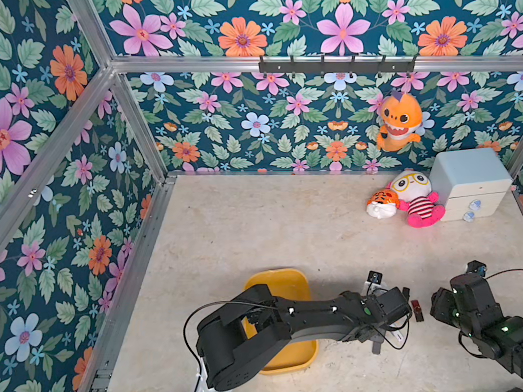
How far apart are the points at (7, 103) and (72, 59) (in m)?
0.228
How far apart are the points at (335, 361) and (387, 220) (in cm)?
42.8
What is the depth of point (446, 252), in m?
1.041
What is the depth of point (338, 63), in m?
0.940
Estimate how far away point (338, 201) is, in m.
1.155
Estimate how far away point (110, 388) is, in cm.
81.8
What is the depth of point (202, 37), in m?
0.916
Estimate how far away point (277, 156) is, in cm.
122.1
